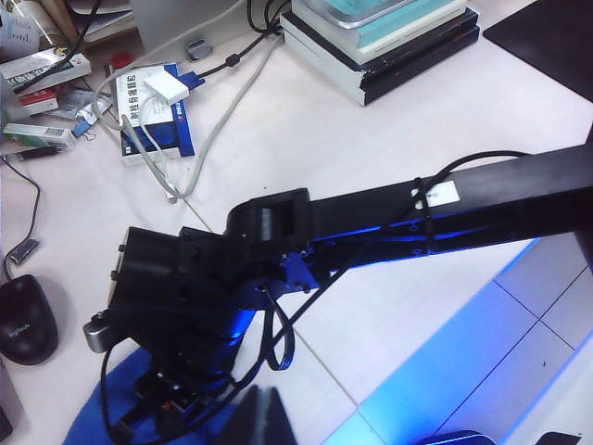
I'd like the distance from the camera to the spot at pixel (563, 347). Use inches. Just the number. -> 50.3
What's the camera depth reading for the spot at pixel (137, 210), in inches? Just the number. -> 22.5
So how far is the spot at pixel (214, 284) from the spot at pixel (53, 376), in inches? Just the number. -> 11.2
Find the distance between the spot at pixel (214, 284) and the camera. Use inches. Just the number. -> 11.7
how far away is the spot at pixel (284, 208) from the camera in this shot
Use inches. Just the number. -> 11.2
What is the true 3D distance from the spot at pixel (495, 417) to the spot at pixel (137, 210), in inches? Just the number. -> 43.8
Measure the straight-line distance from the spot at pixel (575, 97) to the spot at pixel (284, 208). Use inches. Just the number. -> 26.5
